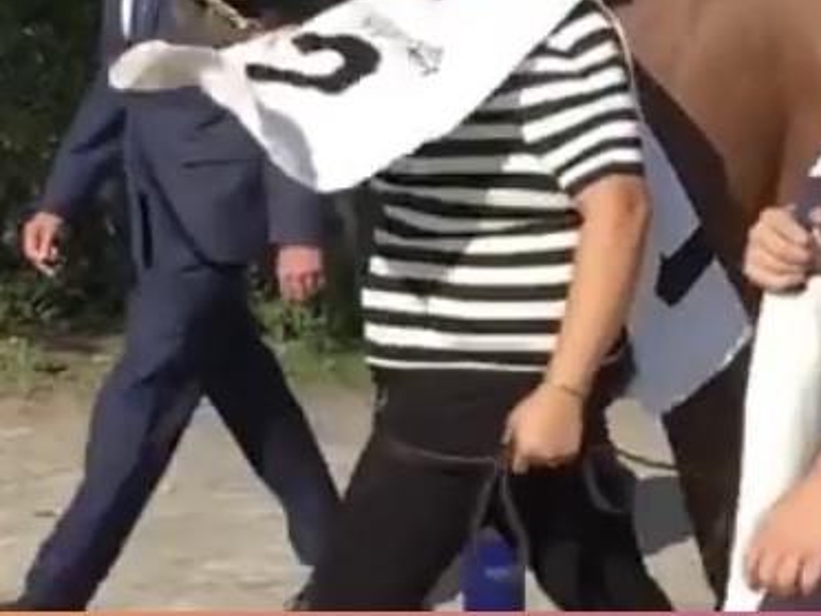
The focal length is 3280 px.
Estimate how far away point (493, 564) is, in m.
4.617
